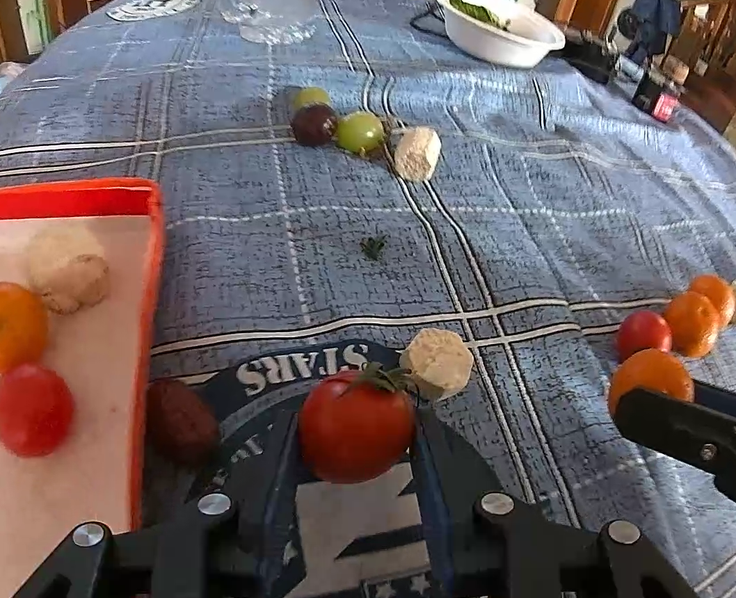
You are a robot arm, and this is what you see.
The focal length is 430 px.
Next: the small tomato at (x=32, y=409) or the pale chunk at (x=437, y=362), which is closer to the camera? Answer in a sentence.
In the comparison between the small tomato at (x=32, y=409) and the pale chunk at (x=437, y=362), the closer to the camera is the small tomato.
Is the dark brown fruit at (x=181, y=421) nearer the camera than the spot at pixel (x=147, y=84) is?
yes
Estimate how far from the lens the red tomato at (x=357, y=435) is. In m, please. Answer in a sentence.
Relative to the camera, the red tomato at (x=357, y=435) sits at a depth of 0.102 meters.
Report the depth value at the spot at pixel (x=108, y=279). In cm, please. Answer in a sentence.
Seen from the camera, the spot at pixel (x=108, y=279) lies at a depth of 15.5 centimeters.
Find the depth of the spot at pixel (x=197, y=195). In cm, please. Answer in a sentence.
From the viewpoint of this photo, the spot at pixel (x=197, y=195) is 20.7 centimeters away.
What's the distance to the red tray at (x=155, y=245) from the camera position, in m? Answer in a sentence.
From the lens, the red tray at (x=155, y=245) is about 0.148 meters away.
